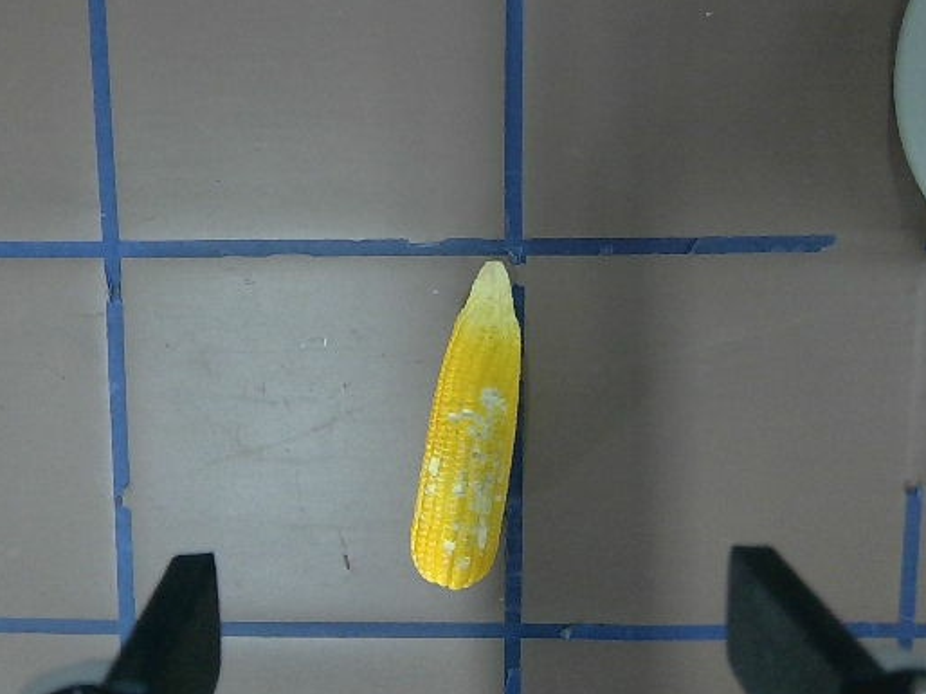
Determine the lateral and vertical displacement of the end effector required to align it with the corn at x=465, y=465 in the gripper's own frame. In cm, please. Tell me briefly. Move the gripper 2.1 cm right and 8.4 cm down.
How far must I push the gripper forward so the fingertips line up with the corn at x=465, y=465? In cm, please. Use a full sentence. The along-axis distance from the fingertips to the corn at x=465, y=465 works out to 29.2 cm.
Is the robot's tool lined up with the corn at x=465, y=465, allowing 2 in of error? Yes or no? no
